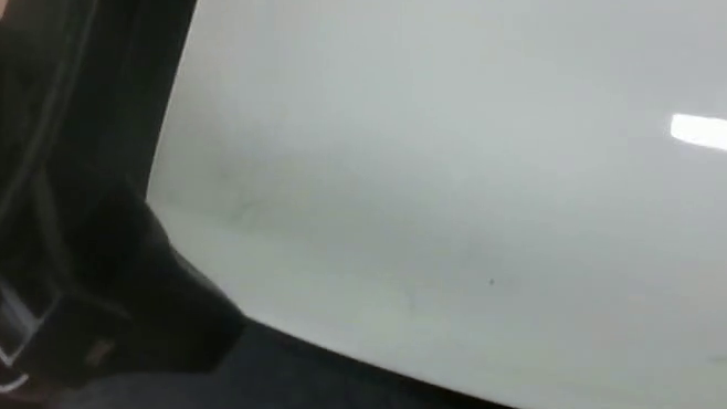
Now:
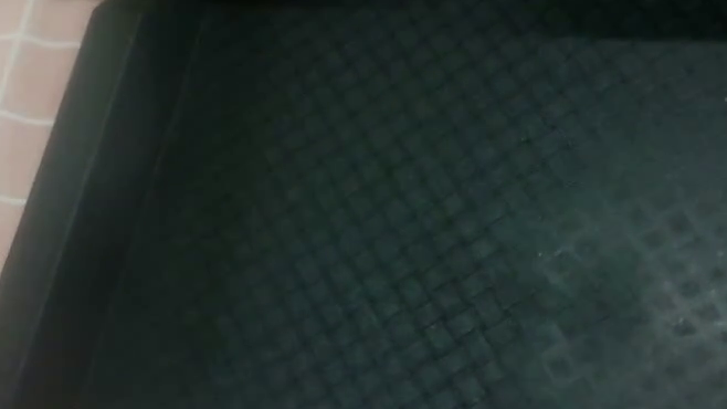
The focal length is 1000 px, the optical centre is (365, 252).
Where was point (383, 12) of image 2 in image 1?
out of view
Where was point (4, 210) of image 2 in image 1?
out of view
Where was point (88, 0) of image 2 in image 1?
out of view
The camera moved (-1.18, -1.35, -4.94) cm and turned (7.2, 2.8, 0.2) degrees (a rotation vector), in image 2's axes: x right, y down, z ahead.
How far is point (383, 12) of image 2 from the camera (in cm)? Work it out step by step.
Match in image 1: out of view, so can't triangulate
Depth by eye: about 43.2 cm
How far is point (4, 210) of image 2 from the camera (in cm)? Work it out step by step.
Match in image 1: out of view, so can't triangulate
Depth by eye: about 46.1 cm
